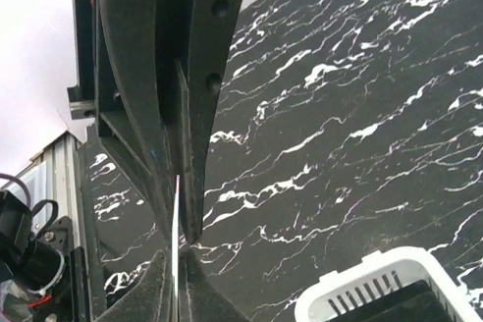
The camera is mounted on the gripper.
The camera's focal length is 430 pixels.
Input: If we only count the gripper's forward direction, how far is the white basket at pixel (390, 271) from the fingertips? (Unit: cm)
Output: The white basket at pixel (390, 271): 8.0 cm.
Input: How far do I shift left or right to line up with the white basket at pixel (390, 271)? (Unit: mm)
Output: Roughly 159 mm to the right.
